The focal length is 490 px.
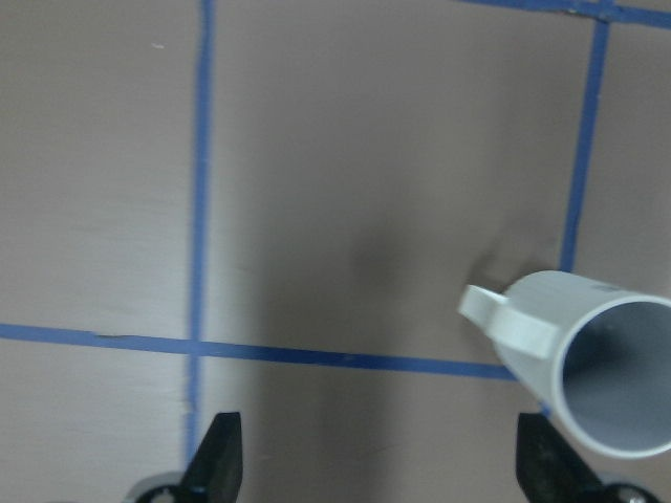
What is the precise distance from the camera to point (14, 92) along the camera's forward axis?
0.293 m

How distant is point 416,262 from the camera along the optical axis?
12.52 inches

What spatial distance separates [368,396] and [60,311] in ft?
0.685

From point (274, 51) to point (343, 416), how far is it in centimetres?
24.0

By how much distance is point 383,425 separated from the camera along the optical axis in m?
0.333

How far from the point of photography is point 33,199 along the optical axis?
30.3cm

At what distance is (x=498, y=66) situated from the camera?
303 mm

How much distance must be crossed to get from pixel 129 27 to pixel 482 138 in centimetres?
22.6

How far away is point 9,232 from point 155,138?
110 millimetres

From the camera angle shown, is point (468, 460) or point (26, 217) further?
point (468, 460)

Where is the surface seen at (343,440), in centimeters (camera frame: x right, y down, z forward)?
(0.3, 12.8, 33.3)

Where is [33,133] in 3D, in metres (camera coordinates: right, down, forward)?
(-0.187, -0.074, 0.297)

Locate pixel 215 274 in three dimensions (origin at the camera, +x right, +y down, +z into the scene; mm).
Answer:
(-79, 13, 314)

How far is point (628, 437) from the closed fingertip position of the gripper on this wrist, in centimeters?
16.7

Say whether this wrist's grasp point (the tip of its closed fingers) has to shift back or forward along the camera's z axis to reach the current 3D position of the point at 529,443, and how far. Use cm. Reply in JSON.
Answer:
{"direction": "back", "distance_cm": 2.3}

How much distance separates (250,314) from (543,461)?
0.221 meters

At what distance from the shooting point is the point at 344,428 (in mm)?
332

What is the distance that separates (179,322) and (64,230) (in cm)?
9.2

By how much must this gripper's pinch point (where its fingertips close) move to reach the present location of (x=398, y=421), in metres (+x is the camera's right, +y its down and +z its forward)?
(0.029, 0.058, 0.173)

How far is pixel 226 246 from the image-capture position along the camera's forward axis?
0.312 meters

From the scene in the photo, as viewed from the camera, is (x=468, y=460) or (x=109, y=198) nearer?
(x=109, y=198)

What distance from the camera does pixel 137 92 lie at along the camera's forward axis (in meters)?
0.296

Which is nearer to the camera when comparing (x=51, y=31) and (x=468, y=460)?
(x=51, y=31)

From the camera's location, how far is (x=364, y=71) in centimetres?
30.0

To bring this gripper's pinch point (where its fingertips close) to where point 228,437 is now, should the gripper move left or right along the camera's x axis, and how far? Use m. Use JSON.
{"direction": "left", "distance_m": 0.042}
